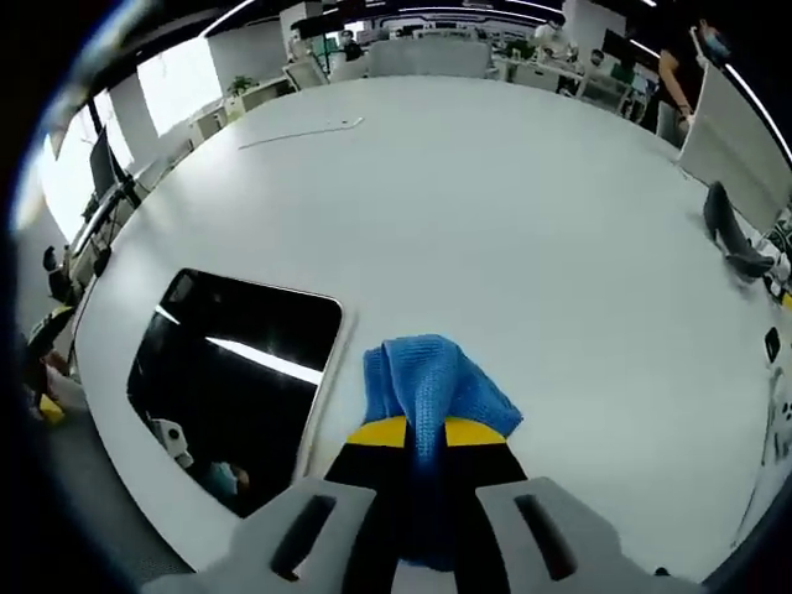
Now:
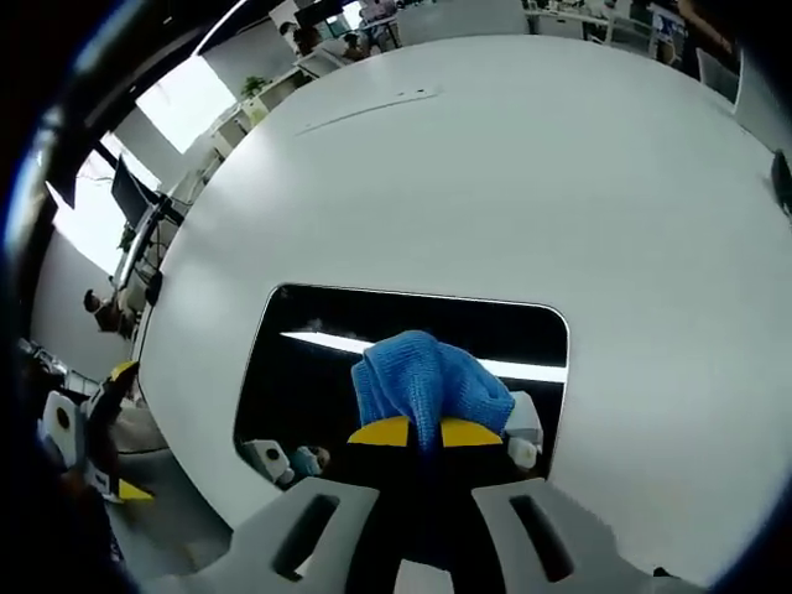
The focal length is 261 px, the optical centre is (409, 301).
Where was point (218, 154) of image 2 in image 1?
[191, 145]
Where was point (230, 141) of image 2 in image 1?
[205, 135]
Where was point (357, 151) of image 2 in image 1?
[279, 167]
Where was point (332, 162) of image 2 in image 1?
[258, 174]
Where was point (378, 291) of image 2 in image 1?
[242, 275]
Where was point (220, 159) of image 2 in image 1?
[191, 150]
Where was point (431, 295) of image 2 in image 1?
[271, 280]
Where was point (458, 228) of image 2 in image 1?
[312, 234]
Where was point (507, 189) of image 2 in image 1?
[365, 205]
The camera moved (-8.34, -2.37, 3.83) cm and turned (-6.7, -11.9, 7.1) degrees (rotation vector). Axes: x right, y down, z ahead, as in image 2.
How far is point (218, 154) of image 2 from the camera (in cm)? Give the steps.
In image 1: (191, 145)
Lens distortion: too large to triangulate
Estimated depth ≈ 301.9 cm
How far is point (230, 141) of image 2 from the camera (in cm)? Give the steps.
In image 1: (205, 135)
Lens distortion: too large to triangulate
Estimated depth ≈ 295.1 cm
